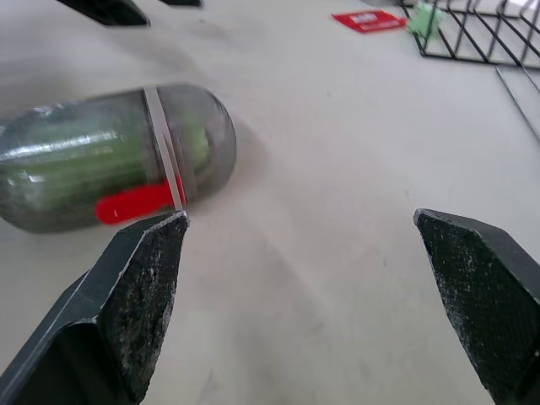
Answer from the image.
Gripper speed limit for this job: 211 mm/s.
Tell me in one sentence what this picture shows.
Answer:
The picture shows a gripper's two dark fingers above a pale surface, with a clear rounded container holding something green on the left and a black wire rack in the background.
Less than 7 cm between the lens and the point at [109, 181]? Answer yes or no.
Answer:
No
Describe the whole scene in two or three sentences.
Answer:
Two dark gripper fingers reach in from the lower corners over a pale, whitish surface. On the left lies a rounded, see-through container with something green inside, a pale band around it and a red piece on its side. A black wire rack or basket, a light green object and a red item with white markings are near the top right.
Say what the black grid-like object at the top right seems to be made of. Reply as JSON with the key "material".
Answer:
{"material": "metal wire"}
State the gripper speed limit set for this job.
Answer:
The gripper speed limit is 211 mm/s.
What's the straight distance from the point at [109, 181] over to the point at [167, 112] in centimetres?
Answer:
4.5
